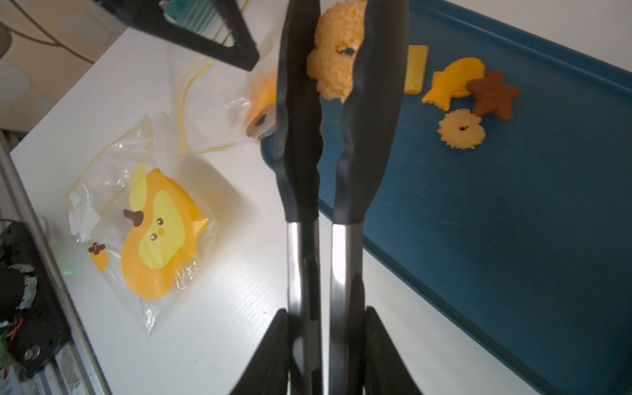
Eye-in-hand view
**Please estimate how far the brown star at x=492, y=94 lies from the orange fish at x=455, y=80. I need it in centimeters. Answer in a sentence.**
The estimated distance from the orange fish at x=455, y=80 to the brown star at x=492, y=94 is 3.8 cm.

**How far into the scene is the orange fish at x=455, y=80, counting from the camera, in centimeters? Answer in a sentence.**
Seen from the camera, the orange fish at x=455, y=80 lies at a depth of 23.8 cm.

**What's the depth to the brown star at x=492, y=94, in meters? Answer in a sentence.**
The brown star at x=492, y=94 is at a depth of 0.222 m.

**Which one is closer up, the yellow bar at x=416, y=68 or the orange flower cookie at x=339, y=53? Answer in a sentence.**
Between the orange flower cookie at x=339, y=53 and the yellow bar at x=416, y=68, the nearer to the camera turns out to be the orange flower cookie.

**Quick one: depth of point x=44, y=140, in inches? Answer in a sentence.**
The estimated depth of point x=44, y=140 from the camera is 15.5 in.

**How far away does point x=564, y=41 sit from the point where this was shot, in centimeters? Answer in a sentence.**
The distance from the camera to point x=564, y=41 is 23.6 cm.

